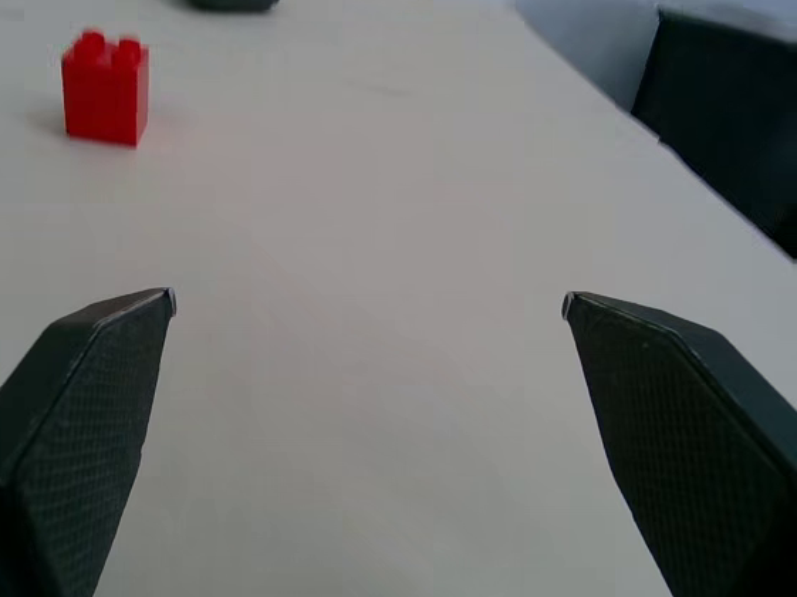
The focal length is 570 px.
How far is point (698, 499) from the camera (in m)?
0.07
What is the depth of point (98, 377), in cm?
7.0
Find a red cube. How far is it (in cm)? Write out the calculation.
Position in the image: (104, 73)
Opposite edges: (102, 141), (106, 40)
Span in the image = sqrt((106 - 102)^2 + (141 - 40)^2) = 101 px
Physical span ≈ 4.4 cm
Distance = focal length * physical span / span in the image = 570 * 4.4 / 101 = 24.8 cm
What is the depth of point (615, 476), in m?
0.08
